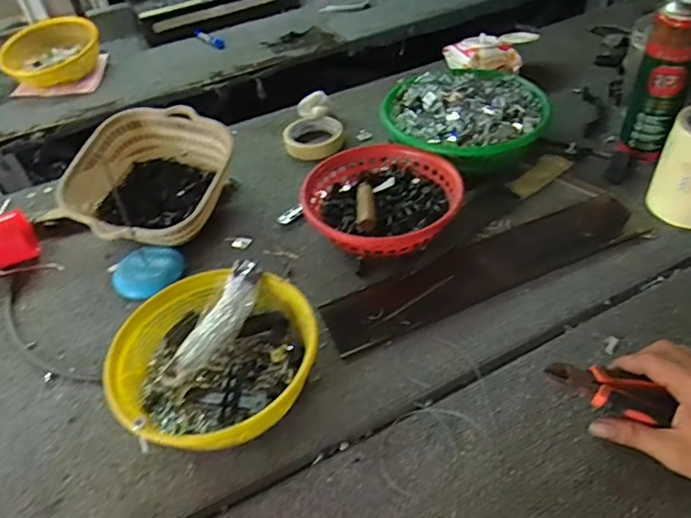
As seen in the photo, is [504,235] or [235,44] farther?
[235,44]

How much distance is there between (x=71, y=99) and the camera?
140.8 cm

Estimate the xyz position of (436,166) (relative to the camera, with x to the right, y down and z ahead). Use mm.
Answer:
(120, -122, 710)

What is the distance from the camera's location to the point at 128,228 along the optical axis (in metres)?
0.637

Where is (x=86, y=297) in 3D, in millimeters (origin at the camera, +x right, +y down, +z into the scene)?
(-318, 47, 660)

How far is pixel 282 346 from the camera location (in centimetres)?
54.7

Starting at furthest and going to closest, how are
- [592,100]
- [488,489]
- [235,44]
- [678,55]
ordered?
[235,44], [592,100], [678,55], [488,489]

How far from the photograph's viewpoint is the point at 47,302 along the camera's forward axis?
665 millimetres

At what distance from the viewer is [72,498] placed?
0.483 metres

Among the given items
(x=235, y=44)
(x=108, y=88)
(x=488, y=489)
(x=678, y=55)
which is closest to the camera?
(x=488, y=489)

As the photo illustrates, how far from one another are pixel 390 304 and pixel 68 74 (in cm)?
126.2

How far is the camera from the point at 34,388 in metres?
0.568

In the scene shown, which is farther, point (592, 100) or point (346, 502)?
point (592, 100)

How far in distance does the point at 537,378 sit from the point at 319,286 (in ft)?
0.855

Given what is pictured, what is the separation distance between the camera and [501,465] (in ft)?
1.542

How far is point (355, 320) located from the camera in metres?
0.594

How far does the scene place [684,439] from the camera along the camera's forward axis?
1.419 feet

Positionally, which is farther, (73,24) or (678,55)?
(73,24)

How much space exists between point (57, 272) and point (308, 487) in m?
0.460

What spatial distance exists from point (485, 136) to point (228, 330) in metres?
0.425

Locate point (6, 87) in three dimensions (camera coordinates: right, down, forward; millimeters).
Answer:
(-917, -466, 1456)

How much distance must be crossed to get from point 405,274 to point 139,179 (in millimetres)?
412

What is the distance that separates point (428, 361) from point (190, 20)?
1504 millimetres
